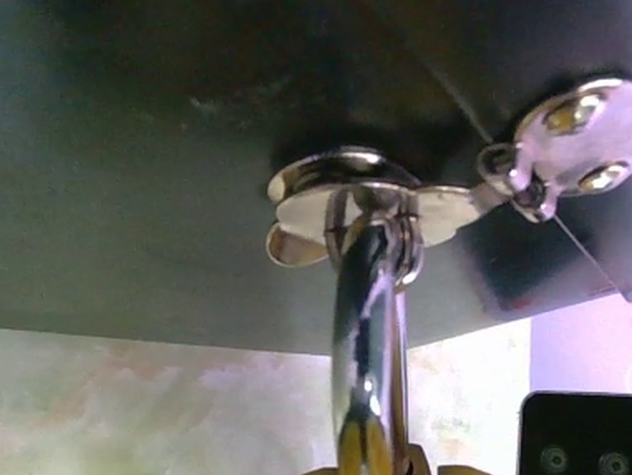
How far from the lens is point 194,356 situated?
7.33 inches

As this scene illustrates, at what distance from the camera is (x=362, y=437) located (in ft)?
0.207

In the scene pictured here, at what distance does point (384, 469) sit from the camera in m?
0.063

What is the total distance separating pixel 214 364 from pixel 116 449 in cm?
3.9

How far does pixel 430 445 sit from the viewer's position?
329 mm

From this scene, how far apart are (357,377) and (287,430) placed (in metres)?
0.169

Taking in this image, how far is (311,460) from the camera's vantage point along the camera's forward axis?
0.234m

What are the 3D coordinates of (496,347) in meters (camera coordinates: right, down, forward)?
(0.126, 0.077, 0.443)

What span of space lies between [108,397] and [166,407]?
0.066 ft

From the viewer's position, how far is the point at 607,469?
181 millimetres

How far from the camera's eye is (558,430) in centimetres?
19.2

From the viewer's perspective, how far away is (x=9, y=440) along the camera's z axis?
5.44 inches

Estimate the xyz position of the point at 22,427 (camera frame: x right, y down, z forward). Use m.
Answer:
(-0.061, 0.040, 0.141)

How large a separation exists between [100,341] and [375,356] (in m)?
0.113

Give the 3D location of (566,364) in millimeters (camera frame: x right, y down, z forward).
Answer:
(229, 116, 573)

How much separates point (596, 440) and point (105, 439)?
136mm

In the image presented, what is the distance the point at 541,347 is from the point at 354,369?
0.571 meters

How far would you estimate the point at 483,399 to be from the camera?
411mm
